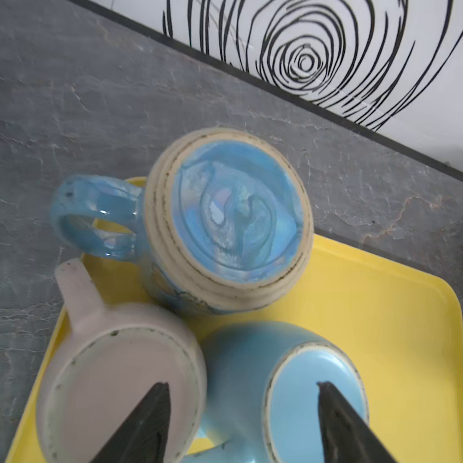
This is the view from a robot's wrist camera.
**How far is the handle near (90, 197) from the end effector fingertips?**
10 centimetres

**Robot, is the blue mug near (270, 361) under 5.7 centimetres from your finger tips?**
Yes

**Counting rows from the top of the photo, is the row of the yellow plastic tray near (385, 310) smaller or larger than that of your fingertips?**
Smaller

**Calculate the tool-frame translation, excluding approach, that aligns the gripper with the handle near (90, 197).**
Left by 7 centimetres; up by 5 centimetres

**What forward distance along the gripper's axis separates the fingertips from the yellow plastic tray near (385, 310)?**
16 centimetres

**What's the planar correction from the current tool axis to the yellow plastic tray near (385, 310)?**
Right by 15 centimetres; down by 10 centimetres

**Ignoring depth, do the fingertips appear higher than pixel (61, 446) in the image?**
Yes

